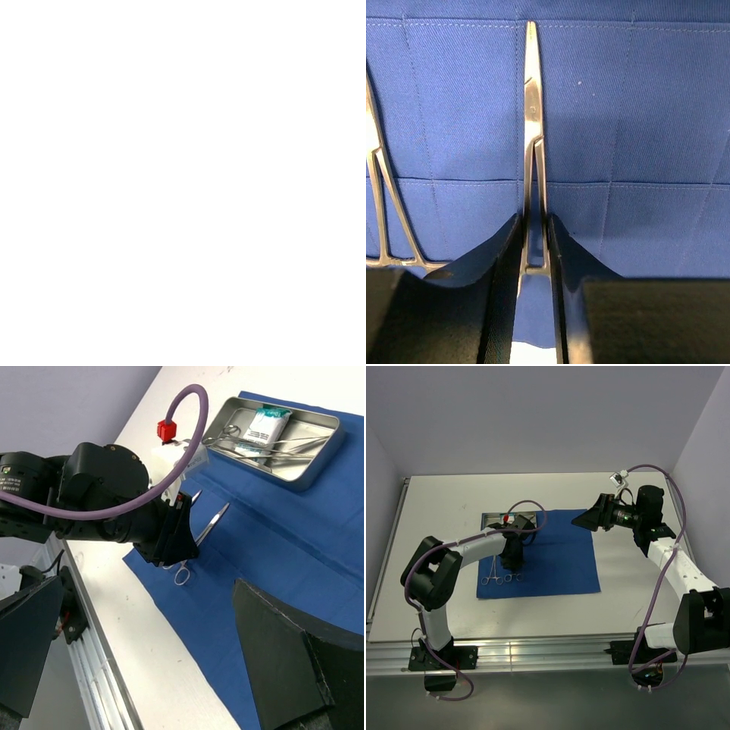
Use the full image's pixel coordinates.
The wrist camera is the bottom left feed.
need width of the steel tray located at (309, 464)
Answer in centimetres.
approximately 9.0 centimeters
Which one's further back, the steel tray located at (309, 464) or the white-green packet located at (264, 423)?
the white-green packet
